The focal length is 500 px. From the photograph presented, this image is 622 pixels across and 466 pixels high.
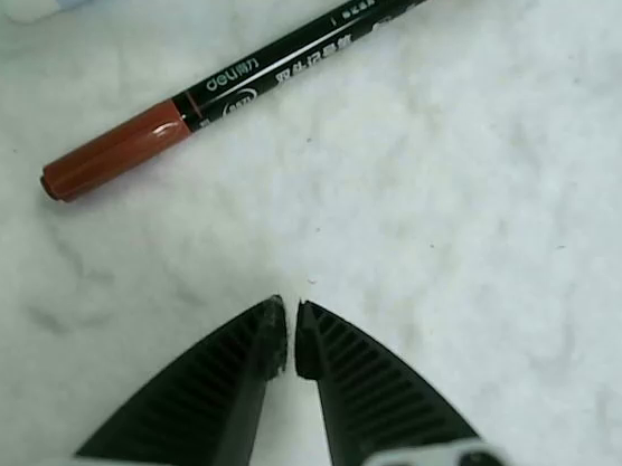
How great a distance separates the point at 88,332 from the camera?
0.15 m

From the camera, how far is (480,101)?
17.8 cm

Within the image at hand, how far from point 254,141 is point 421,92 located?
6.0 cm

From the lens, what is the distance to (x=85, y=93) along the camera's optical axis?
0.528 feet

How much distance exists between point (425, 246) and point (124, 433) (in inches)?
4.44

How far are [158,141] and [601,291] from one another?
15.5 cm

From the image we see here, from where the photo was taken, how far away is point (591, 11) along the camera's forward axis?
0.598ft

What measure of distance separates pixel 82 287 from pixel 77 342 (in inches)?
0.64

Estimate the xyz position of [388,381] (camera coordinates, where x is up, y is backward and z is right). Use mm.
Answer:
(-31, -105, 16)

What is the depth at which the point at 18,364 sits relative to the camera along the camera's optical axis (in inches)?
5.85

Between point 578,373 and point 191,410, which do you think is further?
point 578,373

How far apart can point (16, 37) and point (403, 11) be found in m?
0.12

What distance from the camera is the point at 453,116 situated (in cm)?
17.6

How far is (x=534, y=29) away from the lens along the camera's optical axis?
181 millimetres

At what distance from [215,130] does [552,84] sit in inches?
4.68

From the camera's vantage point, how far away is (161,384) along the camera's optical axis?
10.4 centimetres

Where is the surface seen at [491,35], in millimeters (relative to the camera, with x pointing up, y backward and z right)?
(70, -180, 64)

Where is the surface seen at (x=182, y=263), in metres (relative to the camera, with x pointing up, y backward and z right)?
(-0.009, -0.158, -0.040)

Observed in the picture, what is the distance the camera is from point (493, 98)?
0.18m

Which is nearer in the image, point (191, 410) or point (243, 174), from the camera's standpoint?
point (191, 410)

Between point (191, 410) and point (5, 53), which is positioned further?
point (5, 53)
